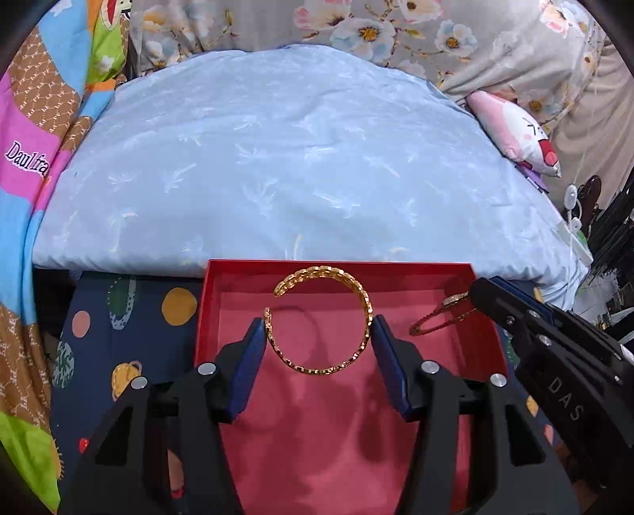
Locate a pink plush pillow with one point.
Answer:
(515, 131)

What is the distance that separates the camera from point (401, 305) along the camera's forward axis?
0.223 m

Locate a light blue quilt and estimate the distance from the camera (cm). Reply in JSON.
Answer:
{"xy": [297, 158], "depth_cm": 27.4}

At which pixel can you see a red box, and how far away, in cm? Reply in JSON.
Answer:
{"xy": [489, 337], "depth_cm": 17.3}

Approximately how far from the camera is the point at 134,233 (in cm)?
17.7

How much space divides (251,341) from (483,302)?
125mm

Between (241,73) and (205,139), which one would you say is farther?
(241,73)

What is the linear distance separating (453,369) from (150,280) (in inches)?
11.95

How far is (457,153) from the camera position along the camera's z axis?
421 mm

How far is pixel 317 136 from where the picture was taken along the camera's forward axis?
0.316m

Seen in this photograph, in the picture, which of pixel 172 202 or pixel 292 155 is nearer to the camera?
pixel 172 202

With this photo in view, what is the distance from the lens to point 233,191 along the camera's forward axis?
0.741ft

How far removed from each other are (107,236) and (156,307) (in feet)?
0.280

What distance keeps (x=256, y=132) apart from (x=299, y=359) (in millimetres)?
286

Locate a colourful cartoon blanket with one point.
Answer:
(35, 166)

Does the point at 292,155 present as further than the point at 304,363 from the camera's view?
Yes

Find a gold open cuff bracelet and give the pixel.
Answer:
(356,287)

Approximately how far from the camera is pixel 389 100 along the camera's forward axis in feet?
1.725

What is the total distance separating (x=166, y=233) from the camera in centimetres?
18.4

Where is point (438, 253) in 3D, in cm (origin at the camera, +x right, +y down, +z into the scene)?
(12.9, -0.4, 23.5)

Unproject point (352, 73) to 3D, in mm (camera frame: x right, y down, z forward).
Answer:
(109, -562, 584)

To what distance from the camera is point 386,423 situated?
15.9cm
